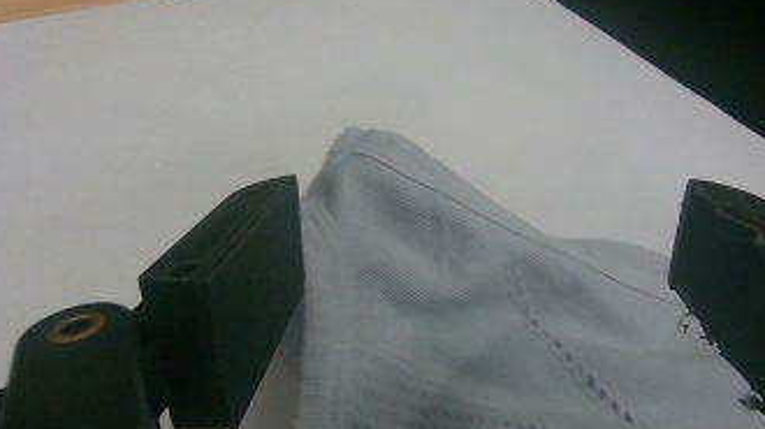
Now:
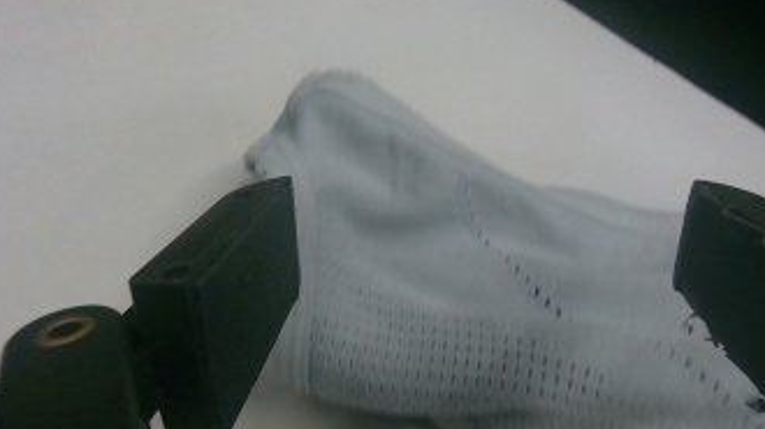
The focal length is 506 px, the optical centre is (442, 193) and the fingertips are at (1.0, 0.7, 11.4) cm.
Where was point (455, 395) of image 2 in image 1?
out of view
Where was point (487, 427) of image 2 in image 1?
out of view
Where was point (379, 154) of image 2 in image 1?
[421, 228]
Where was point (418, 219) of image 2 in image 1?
[462, 300]
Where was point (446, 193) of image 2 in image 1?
[493, 271]
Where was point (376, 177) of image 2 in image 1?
[418, 254]
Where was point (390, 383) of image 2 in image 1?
out of view
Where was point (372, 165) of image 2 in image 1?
[414, 241]
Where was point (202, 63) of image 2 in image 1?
[233, 105]
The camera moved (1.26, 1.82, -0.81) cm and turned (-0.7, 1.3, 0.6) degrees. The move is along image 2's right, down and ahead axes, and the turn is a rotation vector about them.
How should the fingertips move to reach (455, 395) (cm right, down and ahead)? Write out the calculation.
Match in image 1: out of view, so can't triangulate
Depth: about 15.1 cm
Right of the camera = (x - centre x) * depth / focal length = (455 - 442) * 15.1 / 506 = 0.4 cm
Down from the camera = (y - centre y) * depth / focal length = (395 - 193) * 15.1 / 506 = 6.0 cm
From the fingertips = (right, down, depth) - fingertips = (0.4, 6.0, 15.1) - (1.0, 0.7, 11.4) = (-0.6, 5.3, 3.7) cm
Would closing now pinch that exact spot? no
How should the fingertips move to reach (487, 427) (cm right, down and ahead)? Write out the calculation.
Match in image 1: out of view, so can't triangulate
Depth: about 16.2 cm
Right of the camera = (x - centre x) * depth / focal length = (487 - 442) * 16.2 / 506 = 1.4 cm
Down from the camera = (y - centre y) * depth / focal length = (427 - 193) * 16.2 / 506 = 7.5 cm
From the fingertips = (right, down, depth) - fingertips = (1.4, 7.5, 16.2) - (1.0, 0.7, 11.4) = (0.4, 6.8, 4.8) cm
Would closing now pinch that exact spot? no
